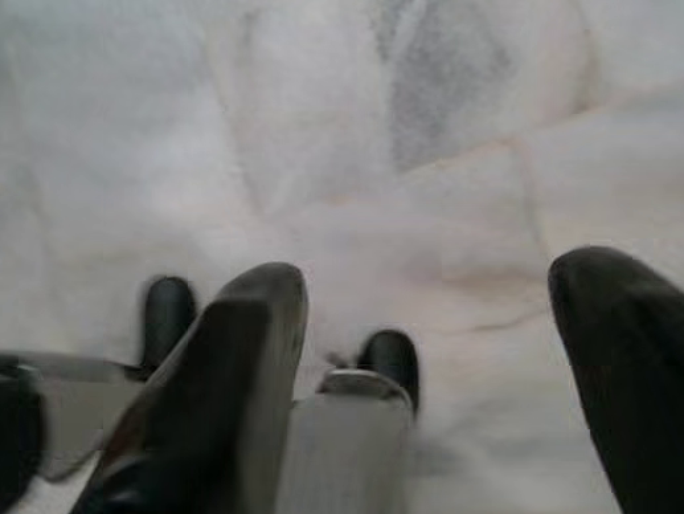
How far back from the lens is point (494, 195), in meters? Around 0.618 meters.
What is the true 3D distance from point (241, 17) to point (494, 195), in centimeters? Approximately 37.2 centimeters.
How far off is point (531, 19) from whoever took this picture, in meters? 0.599 meters from the camera.
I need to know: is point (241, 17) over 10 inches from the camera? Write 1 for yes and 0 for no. 1
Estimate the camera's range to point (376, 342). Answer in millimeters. It's roughly 630 millimeters from the lens.
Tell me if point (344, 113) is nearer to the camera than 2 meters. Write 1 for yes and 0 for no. 1
